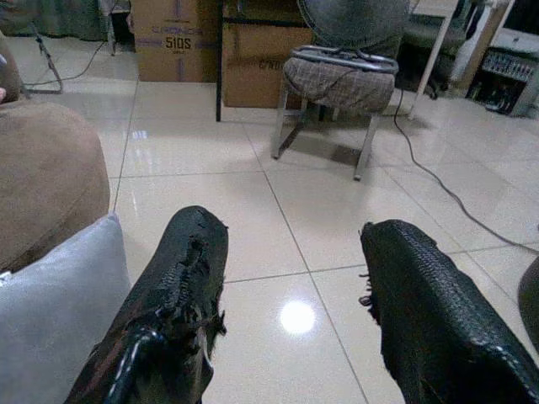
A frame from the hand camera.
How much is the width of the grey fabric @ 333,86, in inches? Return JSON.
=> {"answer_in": 5.5}
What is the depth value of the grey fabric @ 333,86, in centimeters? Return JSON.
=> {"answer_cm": 119.7}
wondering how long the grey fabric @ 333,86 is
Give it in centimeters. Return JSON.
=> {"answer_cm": 37.3}
